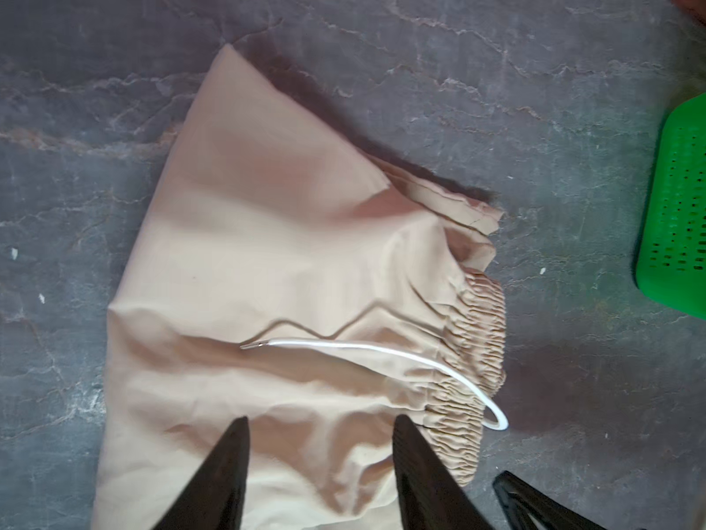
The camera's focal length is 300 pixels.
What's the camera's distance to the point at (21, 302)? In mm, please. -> 164
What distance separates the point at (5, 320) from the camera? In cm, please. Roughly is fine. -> 16
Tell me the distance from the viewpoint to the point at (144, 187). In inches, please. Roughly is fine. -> 7
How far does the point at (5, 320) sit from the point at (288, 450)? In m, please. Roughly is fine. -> 0.19
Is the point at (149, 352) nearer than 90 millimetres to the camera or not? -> no
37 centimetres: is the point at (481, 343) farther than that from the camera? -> no
